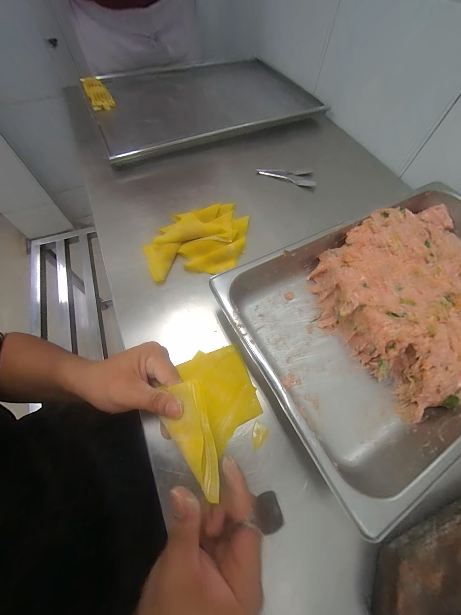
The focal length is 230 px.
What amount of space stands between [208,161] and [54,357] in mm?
551

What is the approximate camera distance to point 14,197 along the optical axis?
110.9 centimetres

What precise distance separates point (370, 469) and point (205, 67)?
1024 mm

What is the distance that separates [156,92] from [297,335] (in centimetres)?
78.2

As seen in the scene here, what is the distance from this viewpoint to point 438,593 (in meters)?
0.21

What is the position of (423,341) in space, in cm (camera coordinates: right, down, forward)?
(25.0, 4.3, 29.1)

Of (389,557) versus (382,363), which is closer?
(389,557)

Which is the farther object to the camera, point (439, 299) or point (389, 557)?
point (439, 299)

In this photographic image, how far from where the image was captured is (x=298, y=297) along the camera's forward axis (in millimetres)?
383

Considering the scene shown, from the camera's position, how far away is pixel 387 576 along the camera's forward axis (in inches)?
8.67

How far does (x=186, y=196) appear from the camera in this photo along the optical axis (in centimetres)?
49.1

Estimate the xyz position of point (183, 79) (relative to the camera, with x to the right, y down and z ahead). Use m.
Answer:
(-0.147, -0.711, 0.703)

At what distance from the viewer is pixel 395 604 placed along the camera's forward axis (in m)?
0.20

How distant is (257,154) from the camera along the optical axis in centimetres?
60.9

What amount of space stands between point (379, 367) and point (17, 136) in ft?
4.73

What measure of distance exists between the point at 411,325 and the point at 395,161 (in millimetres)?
490

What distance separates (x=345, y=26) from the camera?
57.0cm

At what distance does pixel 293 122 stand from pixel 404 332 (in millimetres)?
625

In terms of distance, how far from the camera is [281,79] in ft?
2.43

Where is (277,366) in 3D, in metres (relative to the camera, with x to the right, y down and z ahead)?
(0.069, 0.086, 0.328)

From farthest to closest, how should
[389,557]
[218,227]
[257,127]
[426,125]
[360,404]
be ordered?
[257,127] > [426,125] > [218,227] > [360,404] > [389,557]

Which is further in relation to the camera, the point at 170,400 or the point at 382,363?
the point at 382,363

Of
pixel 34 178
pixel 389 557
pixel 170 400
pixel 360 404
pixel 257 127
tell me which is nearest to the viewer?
pixel 170 400
